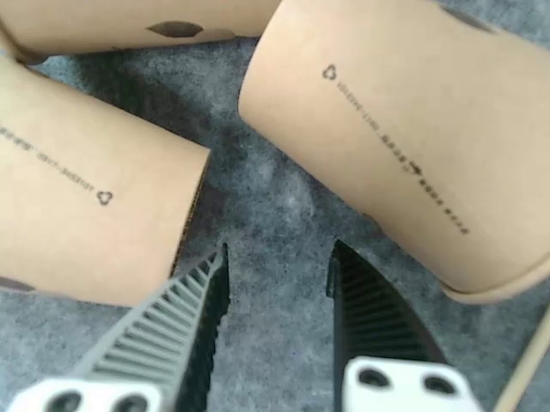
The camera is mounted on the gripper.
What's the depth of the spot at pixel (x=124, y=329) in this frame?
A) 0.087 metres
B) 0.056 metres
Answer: A
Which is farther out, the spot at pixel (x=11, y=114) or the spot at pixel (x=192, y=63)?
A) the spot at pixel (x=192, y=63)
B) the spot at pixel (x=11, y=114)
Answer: A
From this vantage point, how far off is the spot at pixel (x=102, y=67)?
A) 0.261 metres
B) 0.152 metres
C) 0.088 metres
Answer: B
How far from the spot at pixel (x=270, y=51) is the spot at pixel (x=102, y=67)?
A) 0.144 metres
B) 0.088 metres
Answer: B
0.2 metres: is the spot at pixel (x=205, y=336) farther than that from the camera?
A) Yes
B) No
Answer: B
